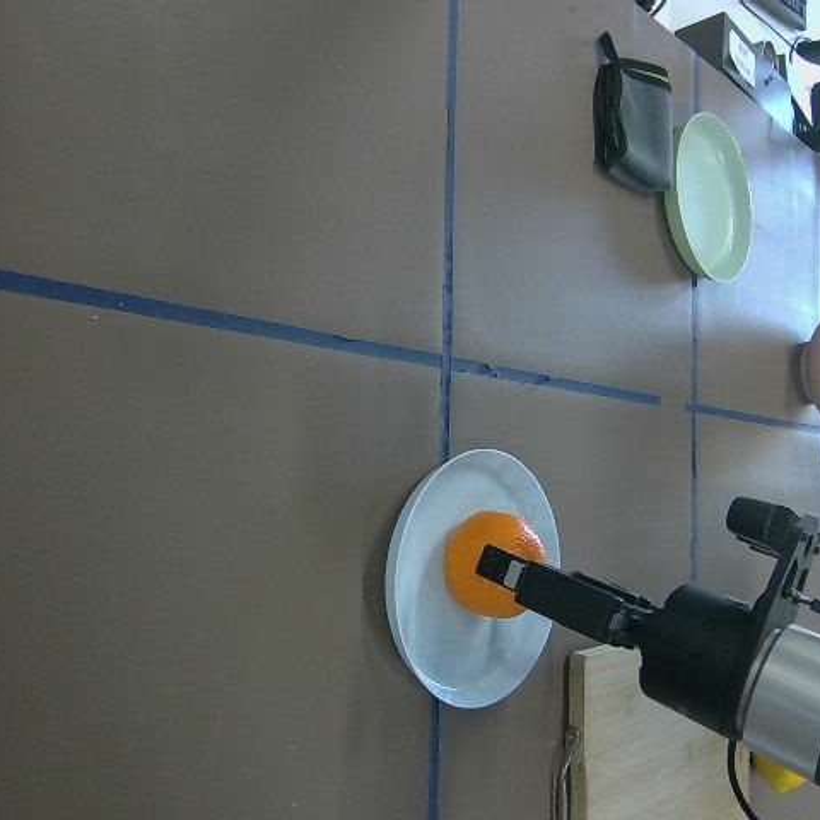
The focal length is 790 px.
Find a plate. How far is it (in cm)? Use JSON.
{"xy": [709, 212], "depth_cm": 88.9}
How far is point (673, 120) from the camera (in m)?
0.85
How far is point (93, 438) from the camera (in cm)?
40.4
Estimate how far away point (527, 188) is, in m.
0.66
